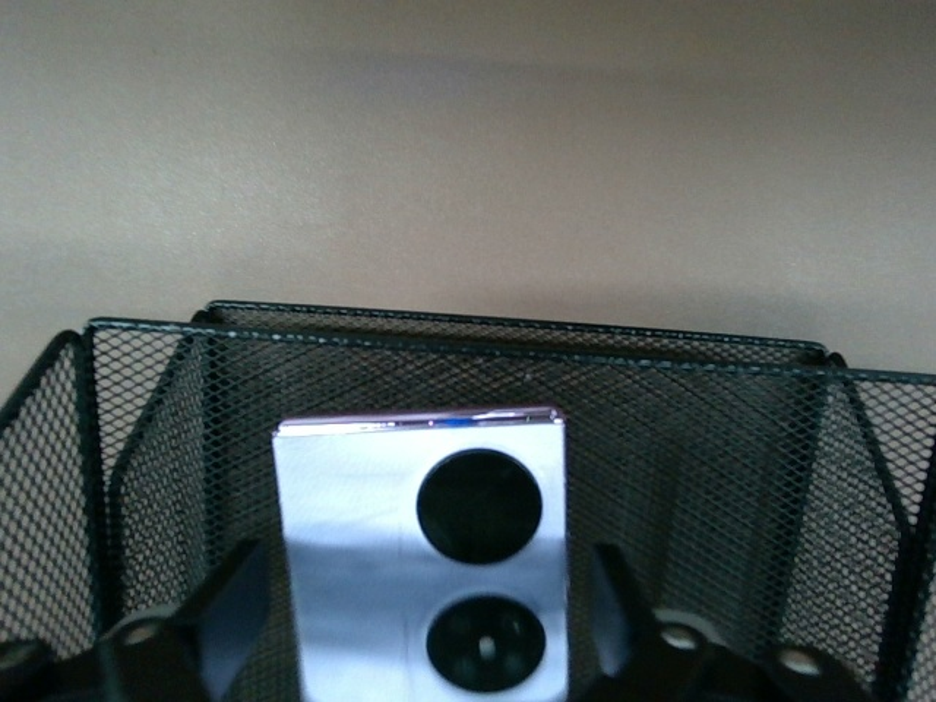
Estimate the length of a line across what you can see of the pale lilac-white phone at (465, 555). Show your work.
True size ~ 6.8 cm
Edge pixels: (286, 559), (566, 553)
Apparent size = sqrt((566 - 286)**2 + (559 - 553)**2) = 280 px
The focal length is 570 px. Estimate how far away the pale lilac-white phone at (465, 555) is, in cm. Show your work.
Distance = focal length * true size / apparent size = 570 * 6.8 / 280 = 13.8 cm
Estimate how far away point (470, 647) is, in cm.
14.0
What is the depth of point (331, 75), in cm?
20.6
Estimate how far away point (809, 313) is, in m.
0.22
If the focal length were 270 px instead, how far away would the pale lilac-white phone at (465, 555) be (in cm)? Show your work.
Distance = focal length * true size / apparent size = 270 * 6.8 / 280 = 6.6 cm
